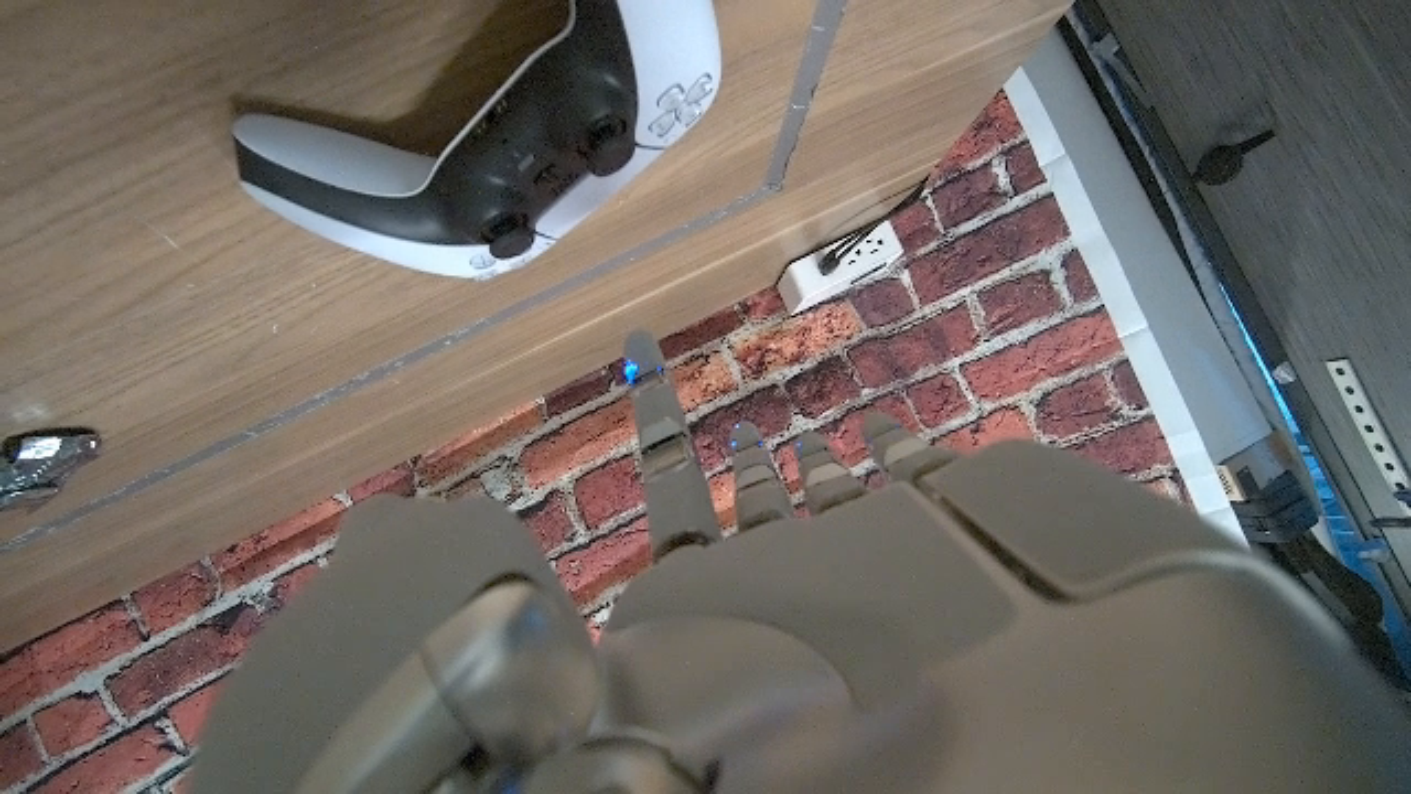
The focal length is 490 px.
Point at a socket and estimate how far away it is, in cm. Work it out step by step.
Location: (805, 287)
Endpoints: (783, 294), (895, 238)
Span in pixels = √((895 - 783)² + (294 - 238)²) = 125 px
Physical span ≈ 14.3 cm
Depth = focal length · physical span / span in pixels = 490 · 14.3 / 125 = 56.1 cm
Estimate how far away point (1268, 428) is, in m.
1.31
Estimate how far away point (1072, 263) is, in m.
0.60
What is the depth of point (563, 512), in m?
0.58
